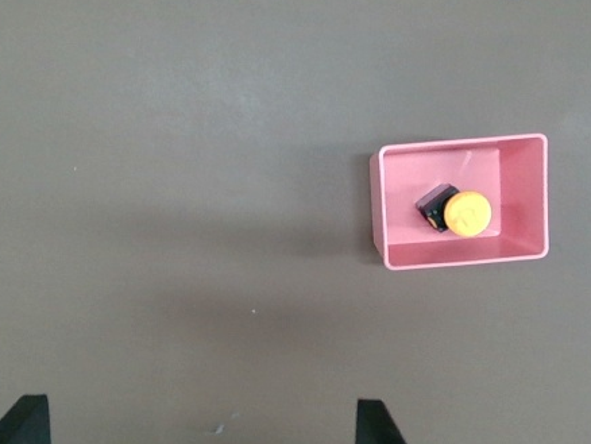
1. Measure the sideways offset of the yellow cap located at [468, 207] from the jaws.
20.5 cm right.
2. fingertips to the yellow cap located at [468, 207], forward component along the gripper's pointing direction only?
Looks like 28.0 cm.
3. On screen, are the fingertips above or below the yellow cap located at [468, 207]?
The fingertips appear below the yellow cap located at [468, 207] in the image.
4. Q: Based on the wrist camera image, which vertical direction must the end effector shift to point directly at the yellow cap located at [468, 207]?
Up in the wrist-cam view.
